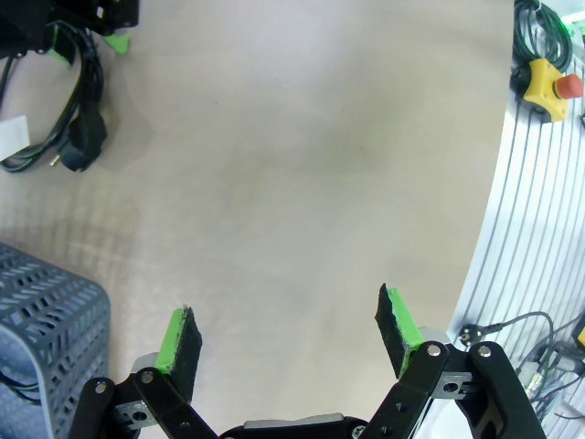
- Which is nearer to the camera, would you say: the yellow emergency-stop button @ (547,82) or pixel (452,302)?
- Pretty sure it's pixel (452,302).
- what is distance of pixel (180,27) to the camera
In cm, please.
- Pixel (180,27) sits about 22.9 cm away.
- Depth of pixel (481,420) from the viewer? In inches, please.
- Its depth is about 3.0 in.
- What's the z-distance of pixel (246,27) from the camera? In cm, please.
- Its depth is about 23.5 cm.
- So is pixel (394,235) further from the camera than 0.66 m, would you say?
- No.
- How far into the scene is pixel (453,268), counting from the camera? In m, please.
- It's 0.277 m away.
